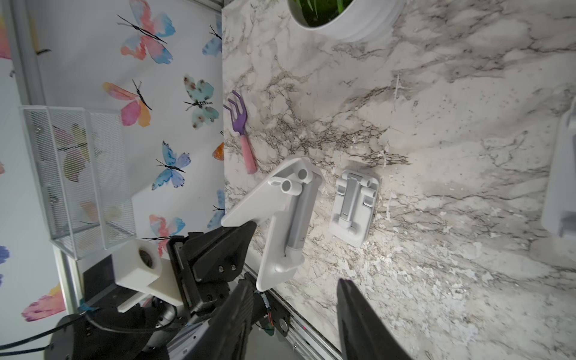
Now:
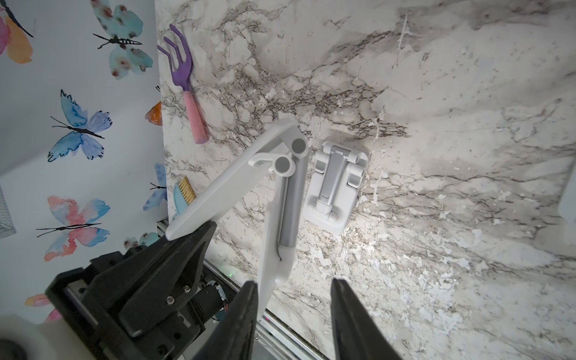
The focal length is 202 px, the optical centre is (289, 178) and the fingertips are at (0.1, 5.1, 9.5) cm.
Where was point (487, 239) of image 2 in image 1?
[488, 251]
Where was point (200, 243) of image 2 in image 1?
[244, 235]
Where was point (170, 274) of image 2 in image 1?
[223, 250]
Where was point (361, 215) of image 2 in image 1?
[378, 230]
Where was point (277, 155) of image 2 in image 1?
[284, 179]
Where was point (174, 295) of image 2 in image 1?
[224, 267]
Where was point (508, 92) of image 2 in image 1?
[484, 127]
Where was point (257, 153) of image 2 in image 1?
[273, 177]
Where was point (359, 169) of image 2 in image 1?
[370, 191]
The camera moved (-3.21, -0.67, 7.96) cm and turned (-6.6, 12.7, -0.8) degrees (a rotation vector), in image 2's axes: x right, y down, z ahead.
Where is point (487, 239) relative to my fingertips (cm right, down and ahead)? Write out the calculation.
Same point in image 1: (488, 251)
Lens distortion: small
Corrected for the turn = (488, 251) rotated by (6.6, -12.7, 0.8) degrees = (410, 218)
Shift in x = 410 − 487 = -77 px
Pixels from centre = 410 − 289 = 121 px
Depth = (focal length × move right − pixels from centre × move ahead) ÷ shift = (202 × (-3.21) − 121 × 7.96) ÷ (-77) = (-648.42 − 963.16) ÷ (-77) = -1611.58 ÷ (-77) = 20.9 cm
Right of the camera ≈ 20.6 cm
Down from the camera ≈ 5.9 cm
From the fingertips = (right, down, depth) − fingertips = (20.6, 5.9, 20.9) − (0.1, 5.1, 9.5) = (20.5, 0.8, 11.4) cm
Between the fingers? no
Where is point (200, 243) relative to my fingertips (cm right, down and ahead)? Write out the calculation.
Same point in image 1: (244, 235)
Lens distortion: small, but non-square pixels can throw off triangulation
Depth by eye ≈ 15.3 cm
Right of the camera ≈ -6.8 cm
Down from the camera ≈ 4.6 cm
From the fingertips = (right, down, depth) − fingertips = (-6.8, 4.6, 15.3) − (0.1, 5.1, 9.5) = (-6.9, -0.5, 5.8) cm
Between the fingers? no
